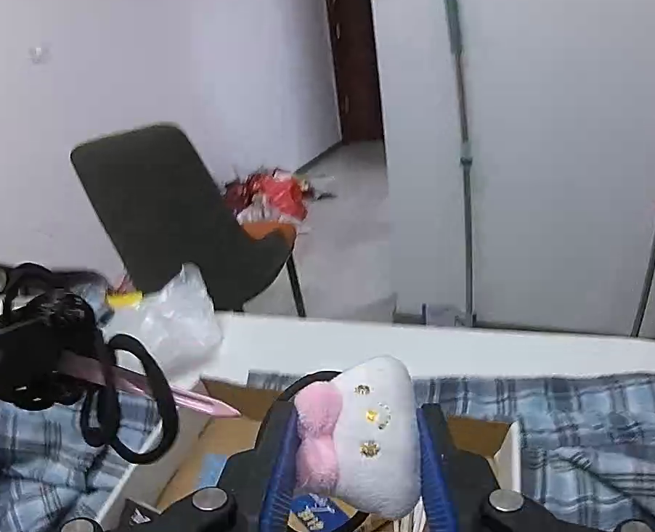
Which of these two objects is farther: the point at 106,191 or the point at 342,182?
the point at 342,182

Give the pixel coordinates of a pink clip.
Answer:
(192,397)

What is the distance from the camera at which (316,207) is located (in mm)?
2875

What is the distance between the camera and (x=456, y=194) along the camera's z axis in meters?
1.284

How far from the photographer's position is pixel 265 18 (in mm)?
2791

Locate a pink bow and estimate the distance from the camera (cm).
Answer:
(319, 459), 10.1 cm

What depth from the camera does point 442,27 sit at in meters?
1.074

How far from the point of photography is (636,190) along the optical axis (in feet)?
3.399

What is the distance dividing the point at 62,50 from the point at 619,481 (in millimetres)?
2061

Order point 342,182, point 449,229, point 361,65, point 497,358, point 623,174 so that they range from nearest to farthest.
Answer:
point 497,358, point 623,174, point 449,229, point 342,182, point 361,65

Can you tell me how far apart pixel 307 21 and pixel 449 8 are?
2724 millimetres

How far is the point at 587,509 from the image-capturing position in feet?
0.724

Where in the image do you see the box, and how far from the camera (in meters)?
(507, 451), 0.243 meters

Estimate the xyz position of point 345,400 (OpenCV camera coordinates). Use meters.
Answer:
(0.004, 0.034, 0.111)

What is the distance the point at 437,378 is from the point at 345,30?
3.944 metres

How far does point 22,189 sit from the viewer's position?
4.585ft

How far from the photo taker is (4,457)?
273 mm

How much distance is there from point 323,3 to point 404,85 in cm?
299.6

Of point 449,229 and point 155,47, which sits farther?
point 155,47

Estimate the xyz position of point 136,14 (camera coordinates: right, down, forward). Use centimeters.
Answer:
(-93.2, -123.3, 177.3)

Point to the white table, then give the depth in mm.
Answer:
[500,342], 391 mm
